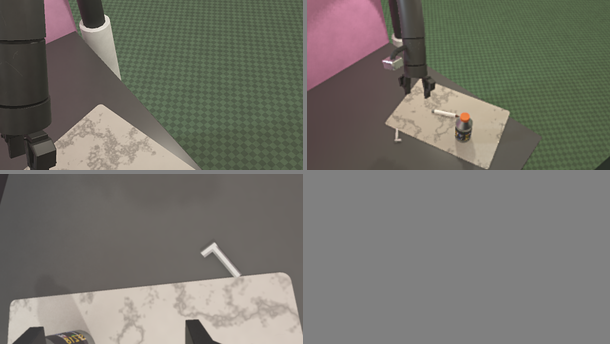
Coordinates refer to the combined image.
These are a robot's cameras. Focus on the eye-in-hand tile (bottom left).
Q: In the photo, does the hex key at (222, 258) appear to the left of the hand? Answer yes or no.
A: No
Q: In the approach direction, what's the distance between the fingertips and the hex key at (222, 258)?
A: 161 mm
